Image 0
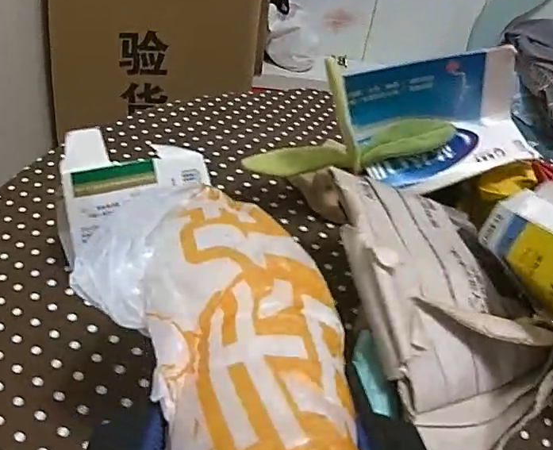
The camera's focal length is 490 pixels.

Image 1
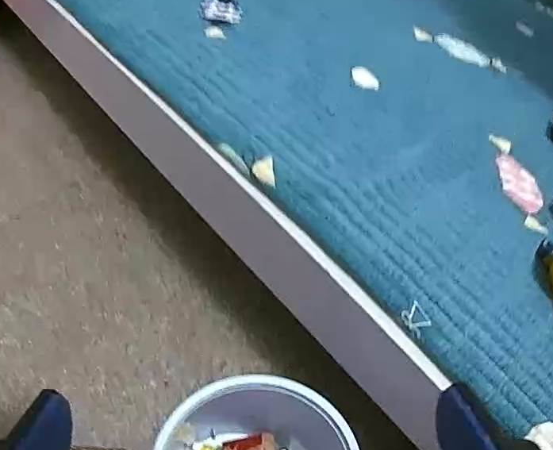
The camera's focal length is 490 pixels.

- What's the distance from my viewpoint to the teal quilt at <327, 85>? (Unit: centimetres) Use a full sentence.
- The camera sees the teal quilt at <327, 85> at a depth of 62.7cm.
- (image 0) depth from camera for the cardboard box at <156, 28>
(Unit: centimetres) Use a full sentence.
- Measured from the camera, the cardboard box at <156, 28> is 92.5cm away.
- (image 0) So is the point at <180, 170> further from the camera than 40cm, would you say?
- No.
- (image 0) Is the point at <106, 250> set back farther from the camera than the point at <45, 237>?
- No.
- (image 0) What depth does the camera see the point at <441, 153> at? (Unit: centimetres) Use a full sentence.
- The z-distance from the camera to the point at <441, 153> is 27.7cm.
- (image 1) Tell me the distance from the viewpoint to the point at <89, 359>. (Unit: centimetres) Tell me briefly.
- The depth at the point at <89, 359> is 78.0cm.
